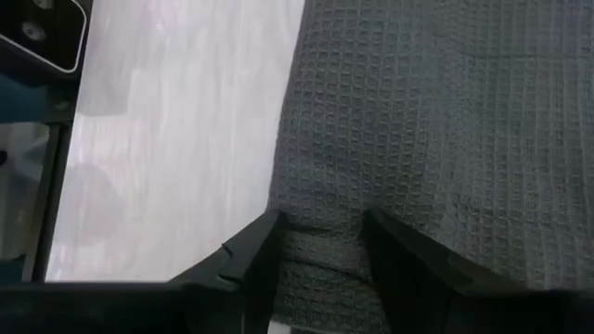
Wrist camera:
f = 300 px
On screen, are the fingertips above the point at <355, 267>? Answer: Yes.
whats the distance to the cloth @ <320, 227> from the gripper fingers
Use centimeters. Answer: 0.5 cm in a straight line.
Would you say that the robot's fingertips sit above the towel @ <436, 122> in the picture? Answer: No.
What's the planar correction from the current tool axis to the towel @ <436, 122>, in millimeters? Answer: Go 40 mm right and 33 mm up.
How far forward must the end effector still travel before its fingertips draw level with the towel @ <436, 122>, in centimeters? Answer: 1.2 cm more.
